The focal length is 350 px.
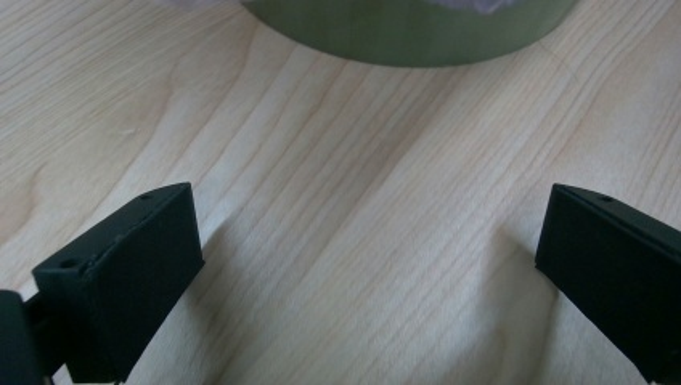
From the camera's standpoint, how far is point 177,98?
0.389 feet

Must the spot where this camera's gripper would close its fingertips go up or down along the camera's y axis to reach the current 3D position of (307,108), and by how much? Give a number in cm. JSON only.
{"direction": "up", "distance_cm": 3.6}

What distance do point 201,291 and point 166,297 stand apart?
2.2cm

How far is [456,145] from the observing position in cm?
11.1

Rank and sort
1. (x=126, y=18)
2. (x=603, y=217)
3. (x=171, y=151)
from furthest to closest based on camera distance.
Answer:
(x=126, y=18) > (x=171, y=151) > (x=603, y=217)

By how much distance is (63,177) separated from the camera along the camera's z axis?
0.11 meters

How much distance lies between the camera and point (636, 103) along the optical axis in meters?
0.12

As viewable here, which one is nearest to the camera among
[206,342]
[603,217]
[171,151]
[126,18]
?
[603,217]

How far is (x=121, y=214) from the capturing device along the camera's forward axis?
6.9 centimetres

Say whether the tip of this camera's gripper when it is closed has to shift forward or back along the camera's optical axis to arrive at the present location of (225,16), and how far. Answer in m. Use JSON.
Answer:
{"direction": "forward", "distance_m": 0.021}

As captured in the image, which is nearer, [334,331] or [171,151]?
[334,331]

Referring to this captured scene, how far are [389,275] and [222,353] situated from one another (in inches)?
1.85

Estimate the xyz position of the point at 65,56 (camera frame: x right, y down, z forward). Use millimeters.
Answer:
(-101, -50, 127)

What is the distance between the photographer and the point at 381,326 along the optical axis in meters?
0.09

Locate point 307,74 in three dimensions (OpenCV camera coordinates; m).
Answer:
(-0.012, -0.042, 0.123)

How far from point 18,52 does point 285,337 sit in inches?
5.60

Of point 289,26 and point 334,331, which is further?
point 289,26

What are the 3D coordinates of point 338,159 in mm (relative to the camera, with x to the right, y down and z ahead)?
(-1, -10, 109)

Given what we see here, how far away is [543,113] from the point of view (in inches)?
4.57

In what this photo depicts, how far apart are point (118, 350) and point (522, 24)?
14.3 cm

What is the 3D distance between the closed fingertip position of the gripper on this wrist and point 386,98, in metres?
0.04

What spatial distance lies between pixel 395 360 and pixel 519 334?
32mm

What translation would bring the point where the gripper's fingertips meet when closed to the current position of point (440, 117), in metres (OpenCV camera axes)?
(0.024, -0.032, 0.002)

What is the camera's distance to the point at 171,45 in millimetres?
128

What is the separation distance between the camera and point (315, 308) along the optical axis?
0.09 metres

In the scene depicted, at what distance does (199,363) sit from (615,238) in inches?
3.74

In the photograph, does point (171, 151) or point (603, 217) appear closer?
point (603, 217)
